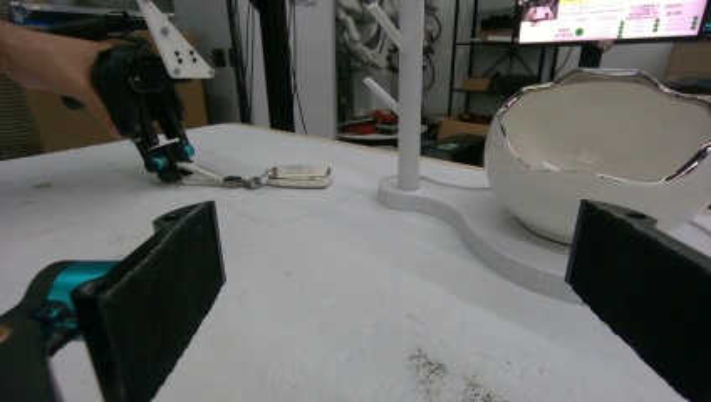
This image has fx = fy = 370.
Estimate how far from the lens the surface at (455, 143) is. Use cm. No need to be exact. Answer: I'd say 168 cm.
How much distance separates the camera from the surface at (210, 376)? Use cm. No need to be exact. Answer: The surface at (210, 376) sits about 16 cm away.
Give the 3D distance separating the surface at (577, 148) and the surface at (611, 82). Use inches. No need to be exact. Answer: 2 in or so.
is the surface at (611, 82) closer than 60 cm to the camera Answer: Yes
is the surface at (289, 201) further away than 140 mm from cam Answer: Yes
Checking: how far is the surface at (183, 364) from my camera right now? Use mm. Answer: 168 mm.
